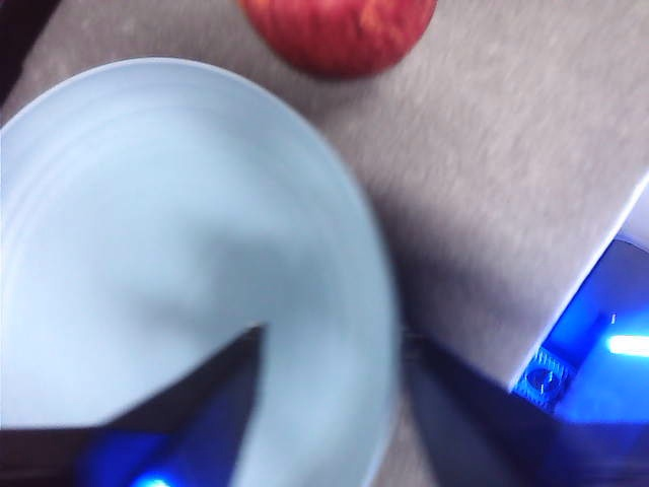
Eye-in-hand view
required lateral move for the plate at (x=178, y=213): left
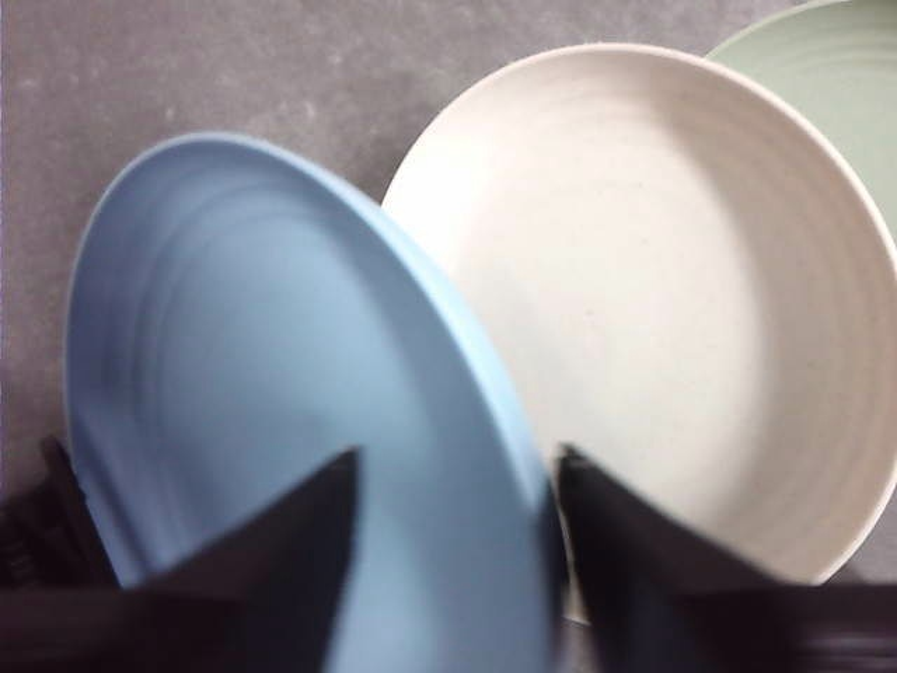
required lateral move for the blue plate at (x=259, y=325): left
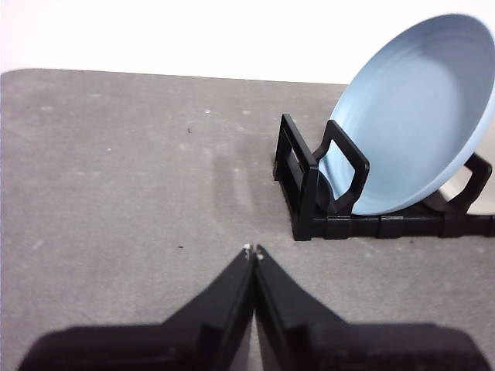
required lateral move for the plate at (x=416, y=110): right
